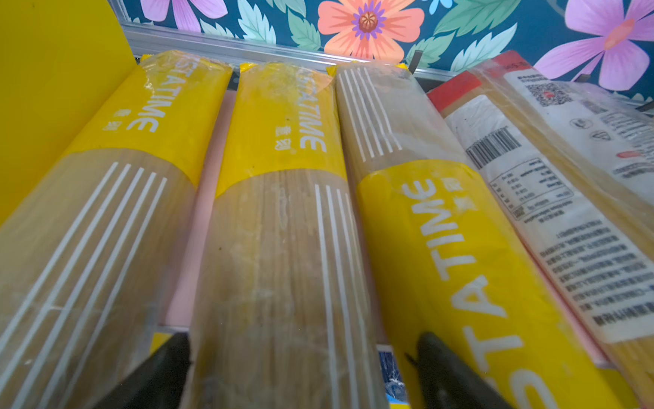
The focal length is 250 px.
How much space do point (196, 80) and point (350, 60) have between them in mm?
212

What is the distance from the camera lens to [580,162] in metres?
0.16

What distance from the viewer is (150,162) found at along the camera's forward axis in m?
0.12

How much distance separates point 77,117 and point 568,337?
27.9 centimetres

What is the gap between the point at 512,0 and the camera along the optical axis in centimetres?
27.2

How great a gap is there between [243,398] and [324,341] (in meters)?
0.03

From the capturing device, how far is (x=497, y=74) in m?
0.21

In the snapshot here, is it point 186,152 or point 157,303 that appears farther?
point 186,152

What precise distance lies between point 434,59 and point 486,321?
315 millimetres

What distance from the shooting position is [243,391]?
7.5cm

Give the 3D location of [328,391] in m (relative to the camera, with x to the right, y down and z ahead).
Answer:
(0.000, 0.054, 0.078)

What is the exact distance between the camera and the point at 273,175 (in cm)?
12.4

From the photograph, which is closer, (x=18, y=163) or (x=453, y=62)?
(x=18, y=163)

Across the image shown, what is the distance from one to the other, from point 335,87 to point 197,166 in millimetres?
131

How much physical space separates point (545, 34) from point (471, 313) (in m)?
0.34

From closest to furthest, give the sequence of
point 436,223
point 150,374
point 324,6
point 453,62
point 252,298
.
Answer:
1. point 150,374
2. point 252,298
3. point 436,223
4. point 324,6
5. point 453,62

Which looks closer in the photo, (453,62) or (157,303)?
(157,303)

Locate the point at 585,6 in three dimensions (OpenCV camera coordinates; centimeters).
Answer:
(25.1, -18.2, 27.0)

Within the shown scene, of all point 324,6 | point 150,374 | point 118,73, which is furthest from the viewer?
point 324,6

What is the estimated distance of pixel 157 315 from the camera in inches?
4.21

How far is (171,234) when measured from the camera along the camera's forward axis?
0.12 m

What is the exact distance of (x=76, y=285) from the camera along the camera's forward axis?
8.5 centimetres

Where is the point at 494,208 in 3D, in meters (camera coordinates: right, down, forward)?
(0.083, 0.002, 0.133)
